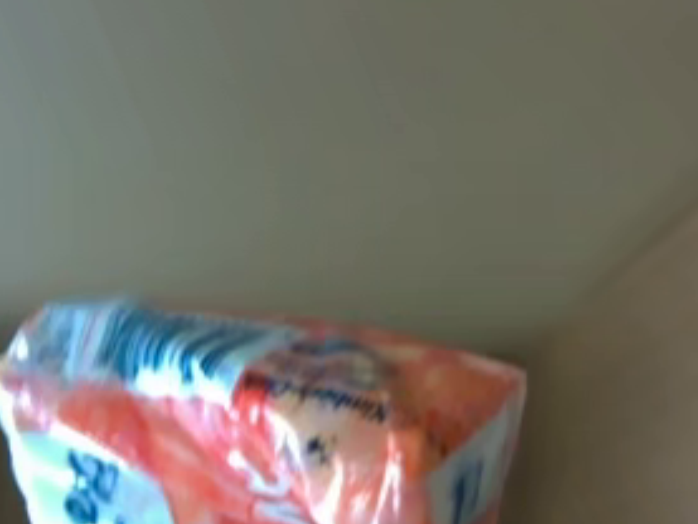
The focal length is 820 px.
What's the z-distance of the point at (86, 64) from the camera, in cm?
41 cm.
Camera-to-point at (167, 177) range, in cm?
50 cm.
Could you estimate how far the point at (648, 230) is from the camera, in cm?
51 cm.
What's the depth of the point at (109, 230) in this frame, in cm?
55 cm.
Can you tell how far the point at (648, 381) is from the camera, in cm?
50 cm.
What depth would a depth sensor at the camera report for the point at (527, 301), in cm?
61 cm.
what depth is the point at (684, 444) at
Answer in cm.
46 cm.
